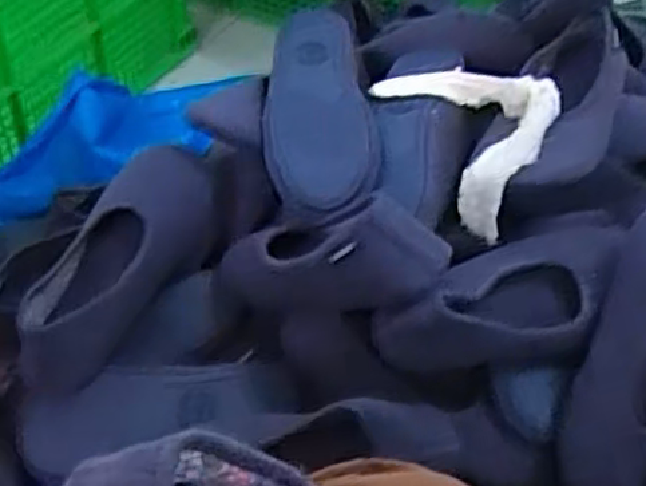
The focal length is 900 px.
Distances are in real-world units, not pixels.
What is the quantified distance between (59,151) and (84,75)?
4.83 inches

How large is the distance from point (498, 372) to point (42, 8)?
0.750 metres

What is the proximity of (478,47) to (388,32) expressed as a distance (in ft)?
0.422

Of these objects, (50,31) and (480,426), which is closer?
(480,426)

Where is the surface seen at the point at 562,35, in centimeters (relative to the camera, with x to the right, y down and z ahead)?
(22.6, -19.6, 88.0)

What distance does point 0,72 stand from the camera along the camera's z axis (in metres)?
1.097

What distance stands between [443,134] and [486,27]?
132mm

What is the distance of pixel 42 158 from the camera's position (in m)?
1.126

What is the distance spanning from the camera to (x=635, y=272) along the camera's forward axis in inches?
29.31

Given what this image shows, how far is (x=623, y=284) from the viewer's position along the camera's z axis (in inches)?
29.32

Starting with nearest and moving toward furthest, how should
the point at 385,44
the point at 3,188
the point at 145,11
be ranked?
the point at 385,44 < the point at 3,188 < the point at 145,11

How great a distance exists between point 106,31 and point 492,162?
75.9 centimetres

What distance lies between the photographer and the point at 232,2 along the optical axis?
1478mm

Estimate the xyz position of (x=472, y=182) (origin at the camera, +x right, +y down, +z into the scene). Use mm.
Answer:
(124, -50, 765)

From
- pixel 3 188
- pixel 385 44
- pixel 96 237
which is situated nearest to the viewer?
pixel 96 237

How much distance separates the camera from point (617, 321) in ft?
2.439

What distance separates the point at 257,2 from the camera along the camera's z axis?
1.467 m

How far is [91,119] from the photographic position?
3.846ft

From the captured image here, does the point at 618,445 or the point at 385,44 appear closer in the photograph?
the point at 618,445

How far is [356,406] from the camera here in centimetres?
71.9

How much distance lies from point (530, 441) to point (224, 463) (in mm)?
457

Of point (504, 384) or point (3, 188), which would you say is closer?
point (504, 384)

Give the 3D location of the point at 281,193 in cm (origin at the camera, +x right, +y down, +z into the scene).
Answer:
(-3.9, -4.6, 84.4)
